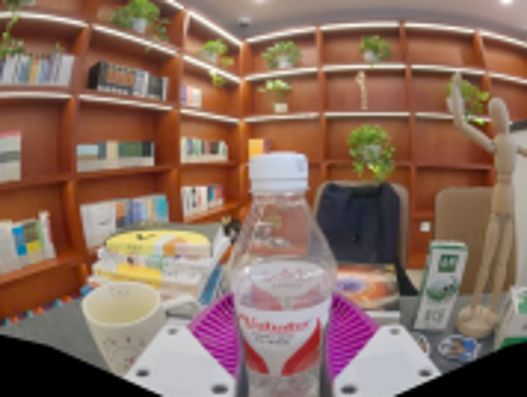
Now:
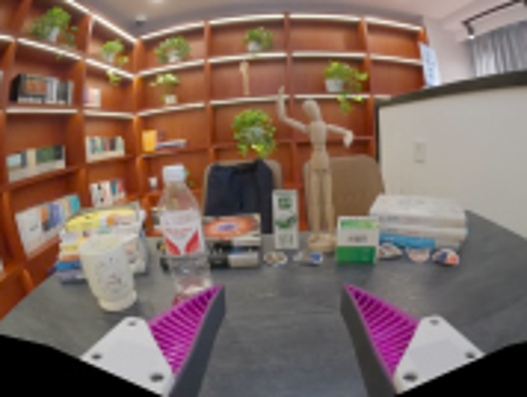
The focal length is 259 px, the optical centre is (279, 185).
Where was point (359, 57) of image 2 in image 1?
[478, 74]
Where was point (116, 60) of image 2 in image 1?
[220, 61]
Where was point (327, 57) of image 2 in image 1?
[446, 72]
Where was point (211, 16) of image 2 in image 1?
[322, 21]
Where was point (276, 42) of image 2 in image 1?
[394, 53]
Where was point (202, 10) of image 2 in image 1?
[311, 14]
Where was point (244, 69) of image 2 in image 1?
[361, 80]
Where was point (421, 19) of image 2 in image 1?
out of view
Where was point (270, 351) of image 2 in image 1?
out of view
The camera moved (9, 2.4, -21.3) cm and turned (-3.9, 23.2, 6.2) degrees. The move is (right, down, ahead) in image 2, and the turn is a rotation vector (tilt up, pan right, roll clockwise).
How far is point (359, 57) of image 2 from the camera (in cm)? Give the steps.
In image 1: (478, 74)
Lens distortion: too large to triangulate
Depth by eye ≈ 222.5 cm
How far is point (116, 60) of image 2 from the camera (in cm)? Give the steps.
In image 1: (220, 61)
Lens distortion: too large to triangulate
Depth by eye ≈ 183.1 cm
